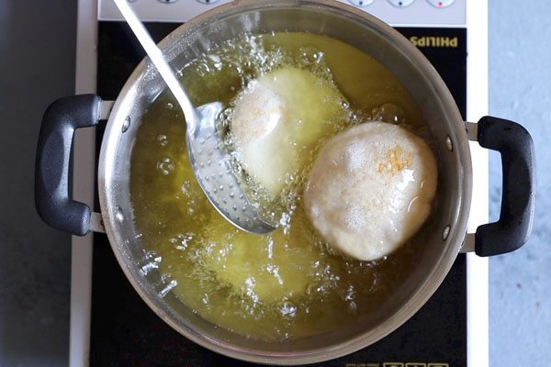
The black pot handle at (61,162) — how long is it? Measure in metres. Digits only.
0.086
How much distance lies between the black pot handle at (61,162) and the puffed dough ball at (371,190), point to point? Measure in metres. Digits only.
0.206
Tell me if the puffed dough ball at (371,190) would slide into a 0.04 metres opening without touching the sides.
Nope
